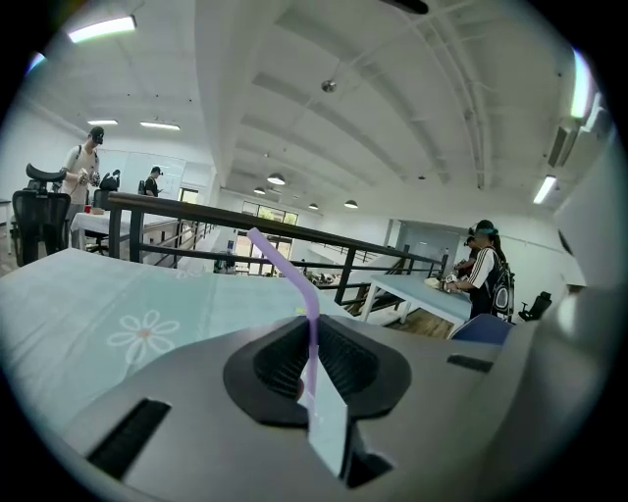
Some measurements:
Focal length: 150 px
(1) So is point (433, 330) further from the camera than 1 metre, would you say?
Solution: Yes.
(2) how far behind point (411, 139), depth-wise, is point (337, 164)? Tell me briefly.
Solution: by 2.01 metres
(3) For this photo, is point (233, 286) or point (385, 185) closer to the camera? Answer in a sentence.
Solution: That would be point (233, 286).
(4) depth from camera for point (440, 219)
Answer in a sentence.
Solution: It's 3.67 metres away.
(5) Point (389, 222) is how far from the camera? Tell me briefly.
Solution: 5.05 metres from the camera.
